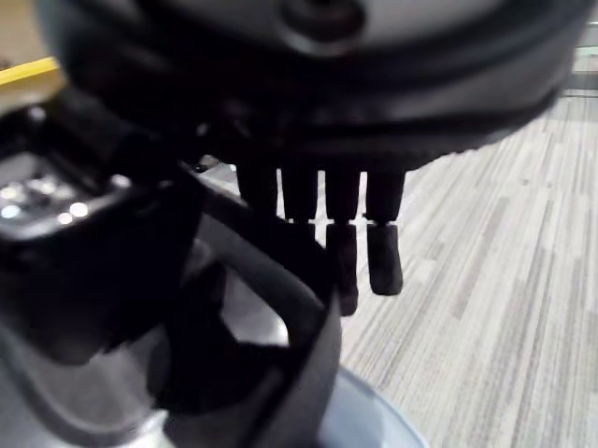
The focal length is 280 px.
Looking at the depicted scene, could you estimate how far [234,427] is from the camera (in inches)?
3.46

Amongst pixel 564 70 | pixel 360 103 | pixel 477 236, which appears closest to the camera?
pixel 360 103

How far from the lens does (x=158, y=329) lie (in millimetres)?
67

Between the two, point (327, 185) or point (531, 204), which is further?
point (531, 204)

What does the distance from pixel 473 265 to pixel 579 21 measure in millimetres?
817

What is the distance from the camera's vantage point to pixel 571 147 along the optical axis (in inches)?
40.18

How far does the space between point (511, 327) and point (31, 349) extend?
787 mm

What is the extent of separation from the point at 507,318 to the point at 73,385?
0.782 m

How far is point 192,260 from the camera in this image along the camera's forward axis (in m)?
0.067

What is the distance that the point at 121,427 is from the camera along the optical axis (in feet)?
0.274

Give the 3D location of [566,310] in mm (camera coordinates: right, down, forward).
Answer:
(583, 181, 619)

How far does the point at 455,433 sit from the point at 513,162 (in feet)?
3.103

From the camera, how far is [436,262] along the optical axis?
0.788 m

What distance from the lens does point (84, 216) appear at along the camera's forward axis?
4.9cm

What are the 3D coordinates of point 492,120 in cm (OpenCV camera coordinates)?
(4.9, -2.8, 7.3)

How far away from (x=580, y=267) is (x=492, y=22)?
91.2 centimetres

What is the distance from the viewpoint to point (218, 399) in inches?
2.88

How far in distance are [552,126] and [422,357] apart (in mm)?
1163

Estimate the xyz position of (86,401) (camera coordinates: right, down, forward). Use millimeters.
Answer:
(-62, 49, 79)

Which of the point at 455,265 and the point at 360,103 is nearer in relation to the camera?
the point at 360,103

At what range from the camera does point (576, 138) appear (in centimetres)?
104.9

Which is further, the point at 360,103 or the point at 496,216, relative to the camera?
the point at 496,216

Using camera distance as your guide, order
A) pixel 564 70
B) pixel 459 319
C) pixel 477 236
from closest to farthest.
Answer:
pixel 564 70
pixel 459 319
pixel 477 236
